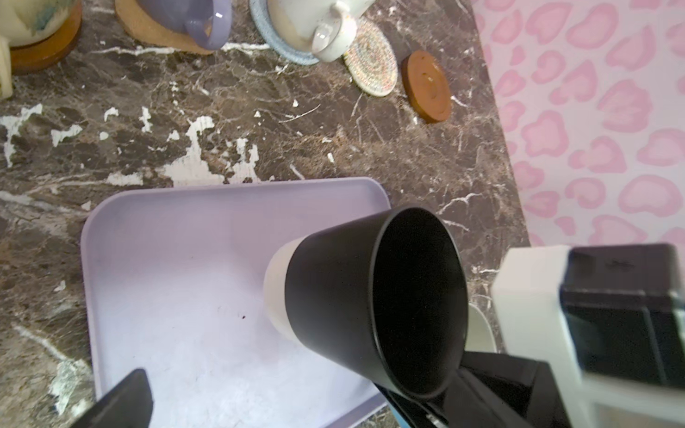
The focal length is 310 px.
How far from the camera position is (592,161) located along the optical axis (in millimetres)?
659

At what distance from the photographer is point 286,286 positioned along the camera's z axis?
0.634 feet

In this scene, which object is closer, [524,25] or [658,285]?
[658,285]

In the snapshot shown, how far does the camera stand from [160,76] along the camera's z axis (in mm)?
245

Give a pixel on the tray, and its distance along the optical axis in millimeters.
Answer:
[171,240], 225 millimeters

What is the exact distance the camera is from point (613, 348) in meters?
0.10

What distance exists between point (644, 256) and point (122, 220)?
267 millimetres

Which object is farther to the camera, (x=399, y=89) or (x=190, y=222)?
(x=399, y=89)

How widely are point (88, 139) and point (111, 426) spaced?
8.33 inches

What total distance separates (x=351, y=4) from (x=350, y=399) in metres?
0.35

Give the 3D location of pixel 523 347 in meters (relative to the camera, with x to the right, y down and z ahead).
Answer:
(0.063, 0.044, 0.122)

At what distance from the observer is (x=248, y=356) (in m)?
0.25

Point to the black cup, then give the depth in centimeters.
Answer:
(368, 298), 13.9 centimeters

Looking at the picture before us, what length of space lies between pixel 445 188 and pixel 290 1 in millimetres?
331

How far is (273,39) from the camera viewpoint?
328 mm

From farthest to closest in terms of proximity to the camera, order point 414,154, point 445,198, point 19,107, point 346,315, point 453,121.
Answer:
point 453,121, point 445,198, point 414,154, point 19,107, point 346,315

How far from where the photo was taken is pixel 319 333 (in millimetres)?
170

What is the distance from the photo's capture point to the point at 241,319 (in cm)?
25.2

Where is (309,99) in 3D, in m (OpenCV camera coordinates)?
(-0.040, -0.123, 0.353)
